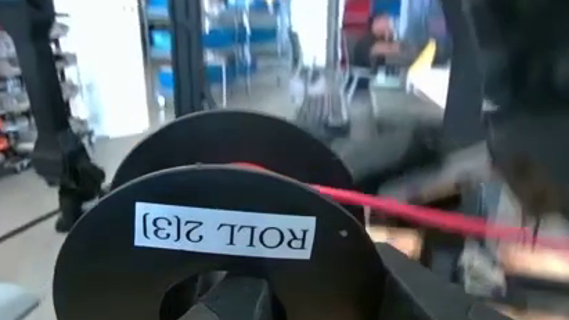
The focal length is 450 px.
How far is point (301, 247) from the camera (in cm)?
8.6
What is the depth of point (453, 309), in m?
0.07
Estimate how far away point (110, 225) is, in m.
0.09
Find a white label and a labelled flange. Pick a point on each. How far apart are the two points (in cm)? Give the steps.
White label: at (173, 227), depth ≈ 8.5 cm
Labelled flange: at (319, 266), depth ≈ 8.8 cm
Difference in the image plane ≈ 2.9 cm
Depth difference = 8.8 − 8.5 = 0.3 cm
Straight-line distance = √(difference in the image plane² + depth difference²) = √(2.9² + 0.3²) = 2.9 cm
